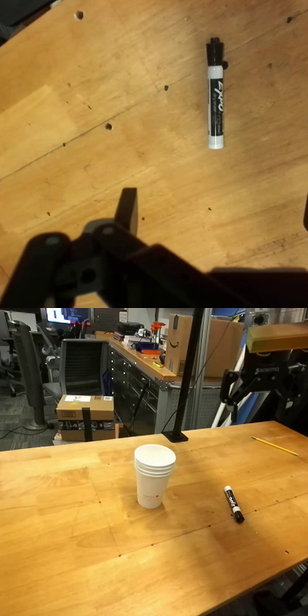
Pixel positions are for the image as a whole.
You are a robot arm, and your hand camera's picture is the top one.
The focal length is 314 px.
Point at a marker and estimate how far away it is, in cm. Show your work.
Location: (215, 94)
Edges: (214, 37), (216, 149)
Size in the image = √((216 − 214)² + (149 − 37)²) = 112 px
True size ≈ 12.1 cm
Distance = focal length × true size ÷ size in the image = 314 × 12.1 ÷ 112 = 33.9 cm
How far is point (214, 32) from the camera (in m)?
0.340
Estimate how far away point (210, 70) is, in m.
0.339
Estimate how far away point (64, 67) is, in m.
0.385
